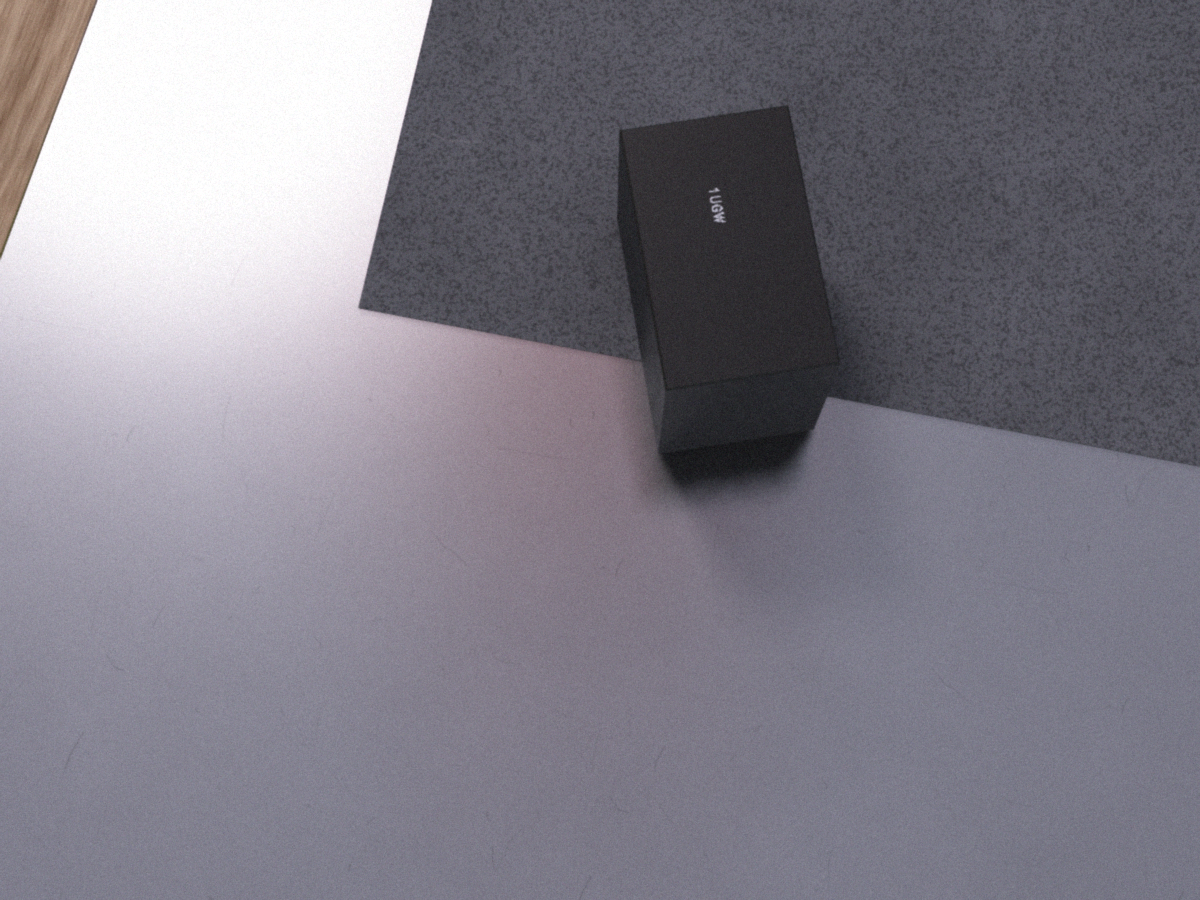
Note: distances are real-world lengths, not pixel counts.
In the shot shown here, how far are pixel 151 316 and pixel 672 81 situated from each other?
0.745ft

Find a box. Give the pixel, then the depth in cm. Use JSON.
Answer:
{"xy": [724, 279], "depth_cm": 67.1}

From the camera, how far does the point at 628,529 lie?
739 millimetres

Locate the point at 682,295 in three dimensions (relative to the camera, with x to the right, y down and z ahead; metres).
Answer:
(0.028, -0.053, 0.670)

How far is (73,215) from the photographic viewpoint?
2.529 feet

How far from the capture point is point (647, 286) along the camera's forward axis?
2.202 feet

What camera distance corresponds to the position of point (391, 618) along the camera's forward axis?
73.1 cm

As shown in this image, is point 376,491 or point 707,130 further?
point 376,491

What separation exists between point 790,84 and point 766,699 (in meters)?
0.248

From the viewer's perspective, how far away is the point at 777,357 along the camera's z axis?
2.179 ft

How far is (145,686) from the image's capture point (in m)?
0.724

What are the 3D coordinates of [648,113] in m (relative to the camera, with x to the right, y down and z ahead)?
(0.019, -0.135, 0.781)

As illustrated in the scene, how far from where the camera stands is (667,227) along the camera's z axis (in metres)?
0.676

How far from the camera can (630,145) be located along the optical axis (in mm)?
683

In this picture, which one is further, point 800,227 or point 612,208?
point 612,208

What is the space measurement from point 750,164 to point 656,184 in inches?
1.33

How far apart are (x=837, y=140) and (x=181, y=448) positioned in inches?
11.22
